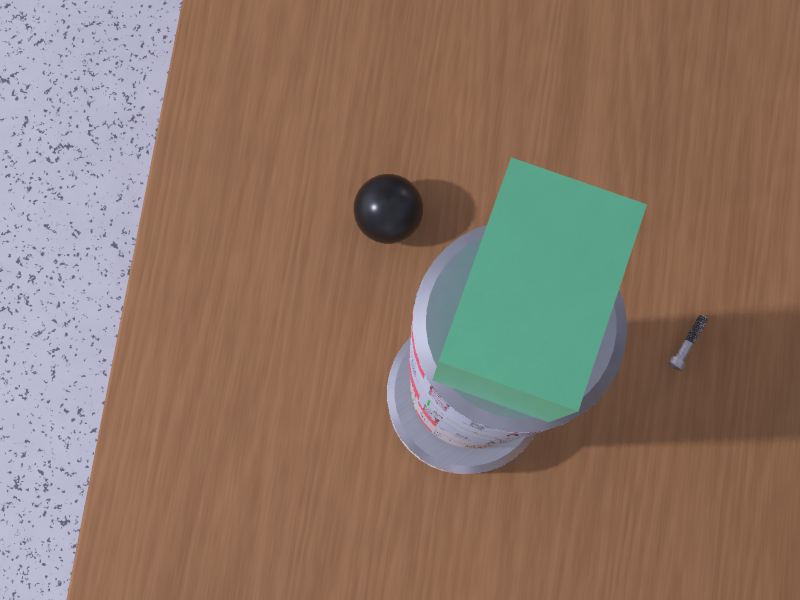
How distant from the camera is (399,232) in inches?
22.97

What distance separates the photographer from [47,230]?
1465 mm

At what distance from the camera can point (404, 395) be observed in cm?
56.3

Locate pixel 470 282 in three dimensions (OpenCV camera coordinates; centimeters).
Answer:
(1.8, -0.4, 27.0)

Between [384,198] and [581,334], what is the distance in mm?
320

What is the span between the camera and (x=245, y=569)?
0.583m

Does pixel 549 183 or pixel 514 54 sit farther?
pixel 514 54

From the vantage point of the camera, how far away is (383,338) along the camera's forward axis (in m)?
0.604

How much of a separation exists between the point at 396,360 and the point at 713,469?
7.40 inches

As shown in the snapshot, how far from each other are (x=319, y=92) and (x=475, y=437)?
30.1 cm

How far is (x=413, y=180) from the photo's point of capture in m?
0.619

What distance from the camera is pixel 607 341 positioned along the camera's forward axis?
12.68 inches

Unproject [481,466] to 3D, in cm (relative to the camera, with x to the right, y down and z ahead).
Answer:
(4.3, 8.7, 55.8)

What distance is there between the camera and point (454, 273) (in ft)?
1.068

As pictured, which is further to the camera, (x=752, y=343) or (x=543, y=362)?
(x=752, y=343)

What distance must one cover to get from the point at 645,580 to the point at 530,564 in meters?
0.063

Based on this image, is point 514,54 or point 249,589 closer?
point 249,589
